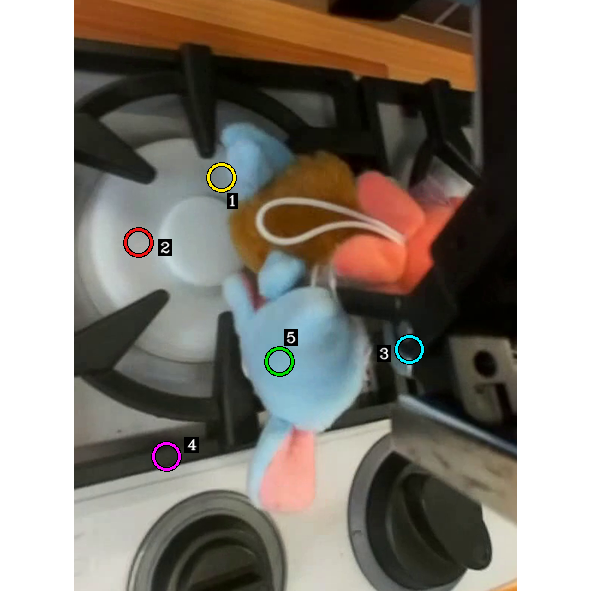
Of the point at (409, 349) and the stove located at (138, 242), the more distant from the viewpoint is the stove located at (138, 242).
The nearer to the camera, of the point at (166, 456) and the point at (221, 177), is the point at (166, 456).
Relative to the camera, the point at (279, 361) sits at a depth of 145 mm.
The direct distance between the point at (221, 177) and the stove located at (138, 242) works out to 38 mm.
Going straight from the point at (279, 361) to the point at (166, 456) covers 47 mm.
